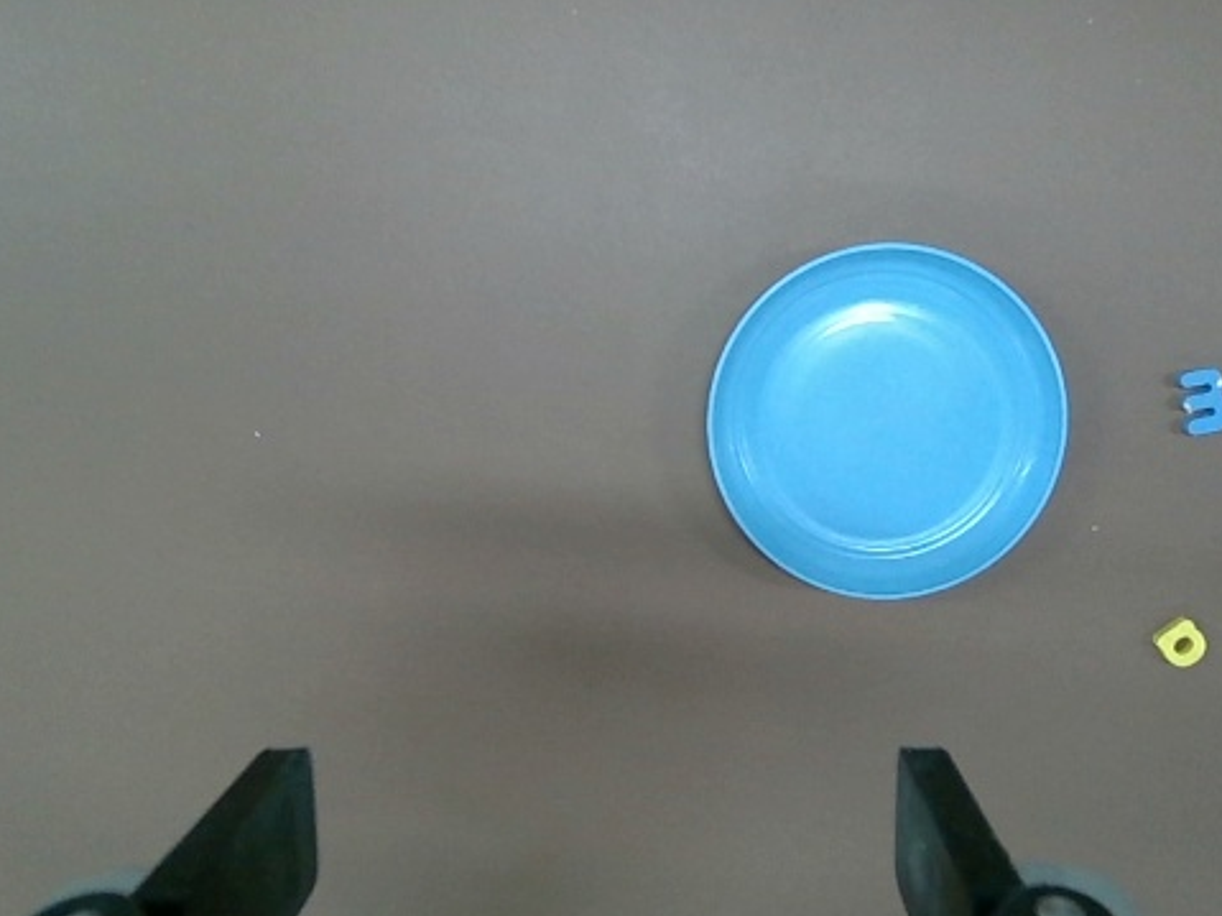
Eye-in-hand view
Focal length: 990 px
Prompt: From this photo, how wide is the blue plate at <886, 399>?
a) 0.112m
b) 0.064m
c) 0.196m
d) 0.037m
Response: c)

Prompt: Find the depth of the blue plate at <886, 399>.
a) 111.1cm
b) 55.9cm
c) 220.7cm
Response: b)

